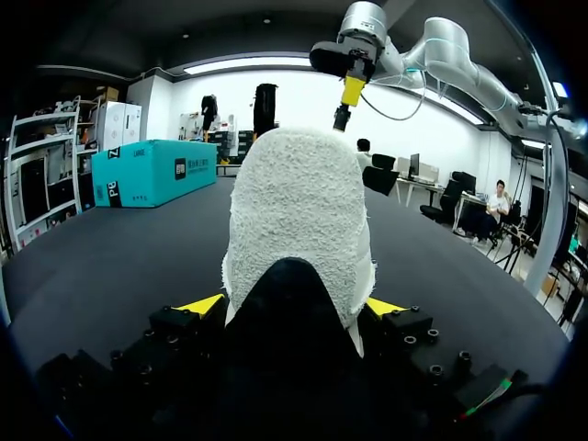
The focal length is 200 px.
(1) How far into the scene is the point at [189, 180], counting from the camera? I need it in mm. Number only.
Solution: 510
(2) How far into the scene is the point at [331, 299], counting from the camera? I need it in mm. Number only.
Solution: 68
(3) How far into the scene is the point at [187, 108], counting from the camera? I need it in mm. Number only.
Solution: 2748
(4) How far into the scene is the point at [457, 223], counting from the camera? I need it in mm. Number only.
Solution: 2768
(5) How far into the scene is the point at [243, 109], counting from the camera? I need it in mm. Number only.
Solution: 2777
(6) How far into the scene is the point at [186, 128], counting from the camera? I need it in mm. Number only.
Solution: 2858
